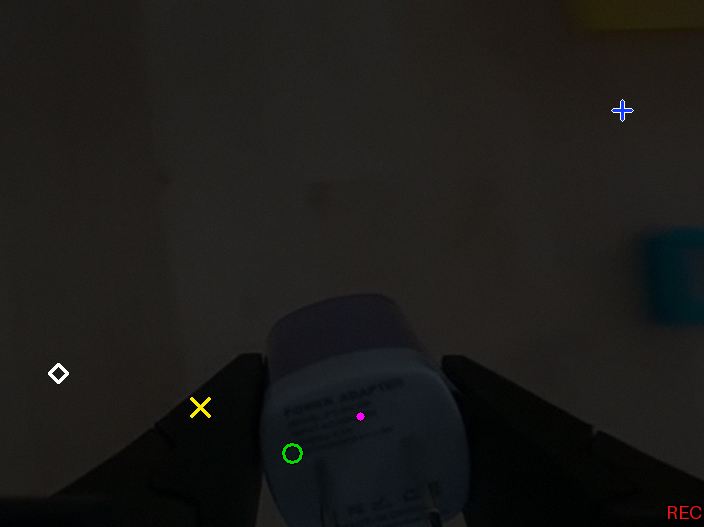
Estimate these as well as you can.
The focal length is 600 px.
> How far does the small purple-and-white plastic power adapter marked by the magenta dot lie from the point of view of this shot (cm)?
8.4 centimetres
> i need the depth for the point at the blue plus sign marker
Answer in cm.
24.5 centimetres
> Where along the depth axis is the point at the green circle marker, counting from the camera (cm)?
8.4 centimetres
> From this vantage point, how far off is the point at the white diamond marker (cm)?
16.3 centimetres
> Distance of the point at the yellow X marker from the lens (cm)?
8.0 centimetres
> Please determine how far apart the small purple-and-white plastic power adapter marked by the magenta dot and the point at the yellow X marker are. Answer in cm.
2.2 centimetres
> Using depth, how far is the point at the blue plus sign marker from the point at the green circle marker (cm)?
21.5 centimetres
